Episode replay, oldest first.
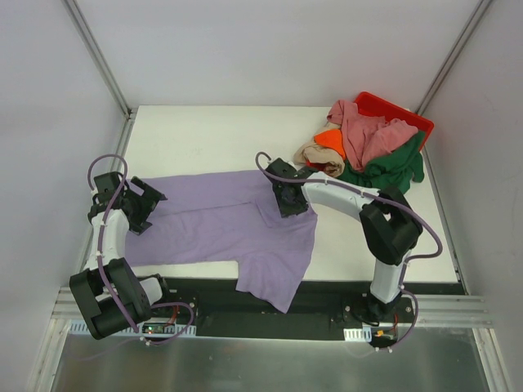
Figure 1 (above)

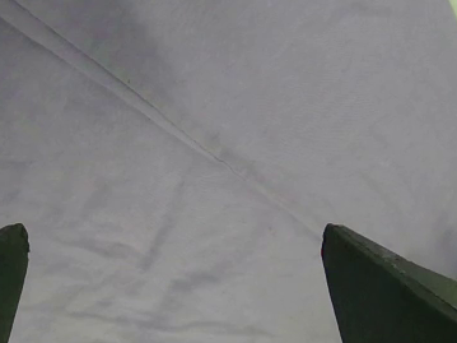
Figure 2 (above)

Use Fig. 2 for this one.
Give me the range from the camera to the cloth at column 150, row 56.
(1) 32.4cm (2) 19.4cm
(2) 19.4cm
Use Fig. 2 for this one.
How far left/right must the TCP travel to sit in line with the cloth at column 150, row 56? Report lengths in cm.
Left: 1.0cm.
